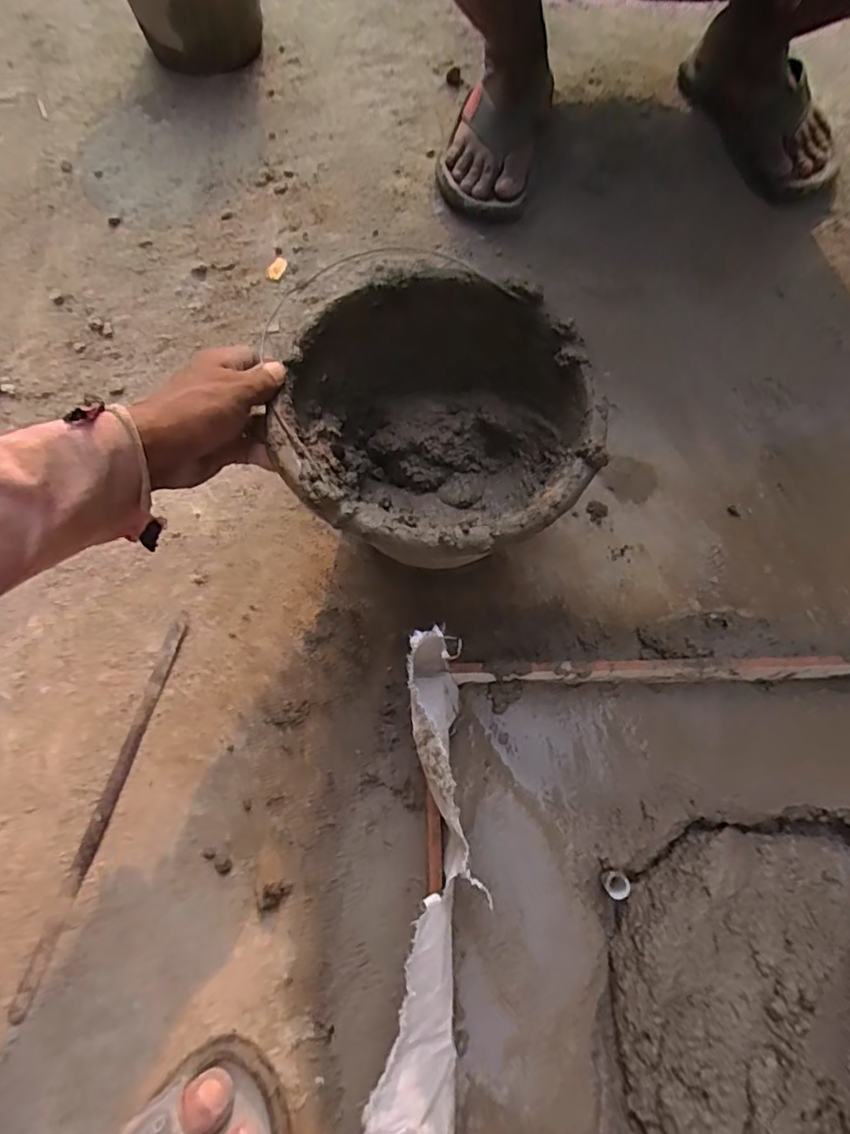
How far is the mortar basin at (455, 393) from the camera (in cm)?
46.7
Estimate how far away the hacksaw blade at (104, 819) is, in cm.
46.4
